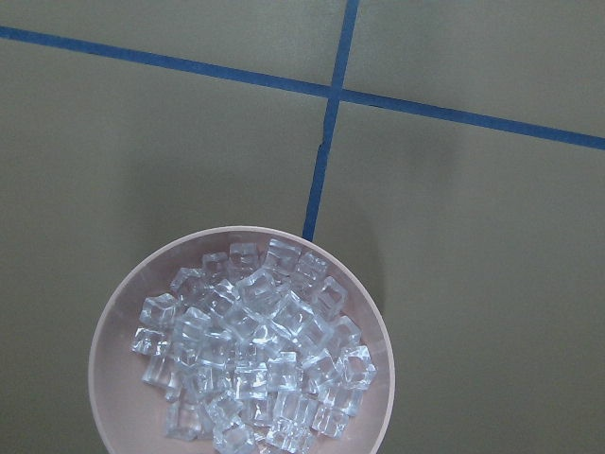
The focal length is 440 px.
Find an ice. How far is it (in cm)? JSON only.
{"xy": [331, 421], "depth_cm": 33.2}
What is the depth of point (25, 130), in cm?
38.2
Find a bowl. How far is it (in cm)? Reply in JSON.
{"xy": [129, 409], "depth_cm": 32.0}
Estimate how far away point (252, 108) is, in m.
0.38
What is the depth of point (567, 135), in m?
0.38
